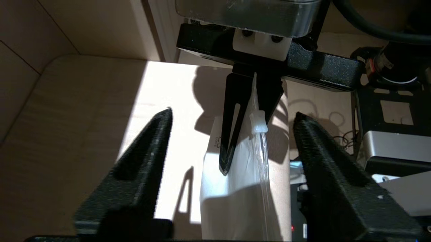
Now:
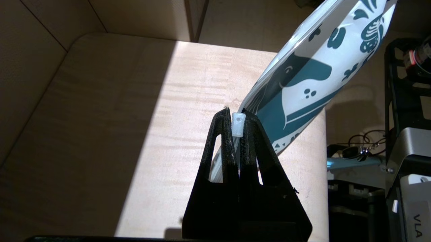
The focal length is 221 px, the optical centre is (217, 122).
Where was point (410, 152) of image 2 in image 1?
[372, 153]
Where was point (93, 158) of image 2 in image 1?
[68, 178]
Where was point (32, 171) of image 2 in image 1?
[5, 196]
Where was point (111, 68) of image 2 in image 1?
[84, 90]
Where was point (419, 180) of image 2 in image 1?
[381, 180]
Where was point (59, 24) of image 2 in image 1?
[31, 49]
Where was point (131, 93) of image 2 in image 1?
[104, 114]
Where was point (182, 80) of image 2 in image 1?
[153, 99]
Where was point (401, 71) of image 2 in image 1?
[364, 78]
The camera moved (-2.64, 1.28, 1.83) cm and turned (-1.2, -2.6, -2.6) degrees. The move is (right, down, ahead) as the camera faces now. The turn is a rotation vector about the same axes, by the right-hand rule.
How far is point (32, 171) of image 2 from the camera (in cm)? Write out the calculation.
In image 1: (5, 196)
Lens distortion: small
Without the rotation = (5, 196) rotated by (1.2, 2.6, 2.6) degrees = (22, 179)
Shift in x = 22 − 32 = -10 px
Pixels from centre = 22 − 217 = -195 px
Depth = (focal length × move right − pixels from centre × move ahead) / shift = (221 × (-2.64) − (-195) × 1.83) / (-10) = (-583.44 − (-356.85)) / (-10) = -226.59 / (-10) = 22.7 cm
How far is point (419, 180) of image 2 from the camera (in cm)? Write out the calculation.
In image 1: (381, 180)
Lens distortion: small
Without the rotation = (381, 180) rotated by (1.2, 2.6, 2.6) degrees = (393, 185)
Shift in x = 393 − 419 = -26 px
Pixels from centre = 393 − 217 = 176 px
Depth = (focal length × move right − pixels from centre × move ahead) / shift = (221 × (-2.64) − 176 × 1.83) / (-26) = (-583.44 − 322.08) / (-26) = -905.52 / (-26) = 34.8 cm
